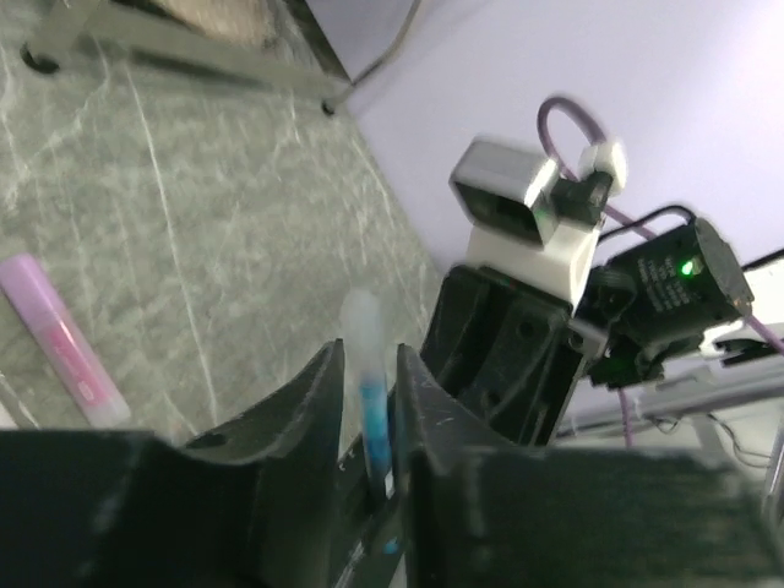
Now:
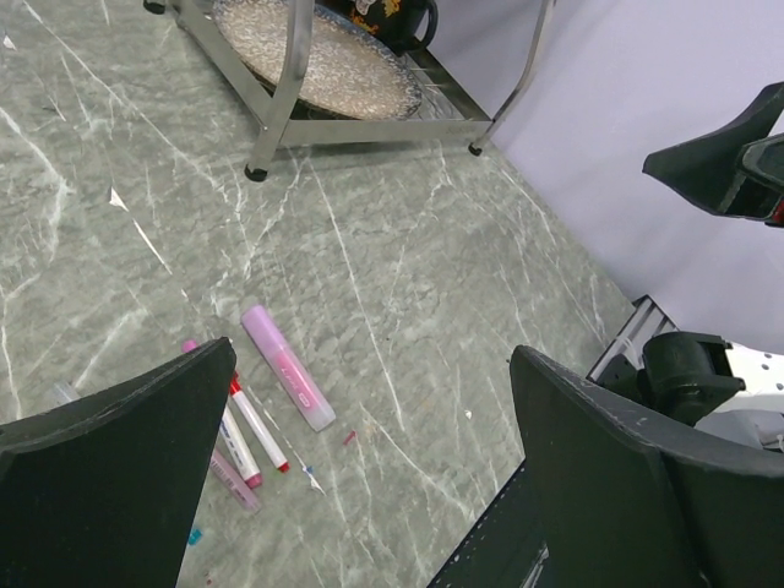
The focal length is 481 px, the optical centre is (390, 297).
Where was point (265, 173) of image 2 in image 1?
[55, 65]
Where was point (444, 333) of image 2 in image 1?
[274, 313]
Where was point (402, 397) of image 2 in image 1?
[219, 387]
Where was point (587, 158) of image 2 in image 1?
[434, 148]
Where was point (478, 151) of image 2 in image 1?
[330, 112]
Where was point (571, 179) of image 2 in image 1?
[416, 165]
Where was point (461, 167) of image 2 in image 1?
[311, 125]
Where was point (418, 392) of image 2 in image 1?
[238, 381]
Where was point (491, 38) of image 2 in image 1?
out of view
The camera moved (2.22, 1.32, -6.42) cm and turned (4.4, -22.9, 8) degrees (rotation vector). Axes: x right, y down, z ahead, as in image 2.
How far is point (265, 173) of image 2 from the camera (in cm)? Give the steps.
Same point in image 1: (55, 65)
Lens distortion: small
With the camera's turn undone = (55, 65) rotated by (-4.4, 22.9, -8) degrees = (273, 170)
Parallax in x = 273 − 265 = 8 px, too small to triangulate
Estimated depth ≈ 51.2 cm
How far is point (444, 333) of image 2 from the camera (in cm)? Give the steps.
Same point in image 1: (274, 313)
Lens distortion: small
With the camera's turn undone = (274, 313) rotated by (-4.4, 22.9, -8) degrees = (474, 352)
Parallax in x = 474 − 444 = 30 px
Pixels from centre = 474 − 390 = 84 px
Depth = (focal length × move right − pixels from centre × move ahead) ÷ parallax = (481 × 2.22 − 84 × (-6.42)) ÷ 30 = (1067.82 − (-539.28)) ÷ 30 = 1607.1 ÷ 30 = 53.6 cm
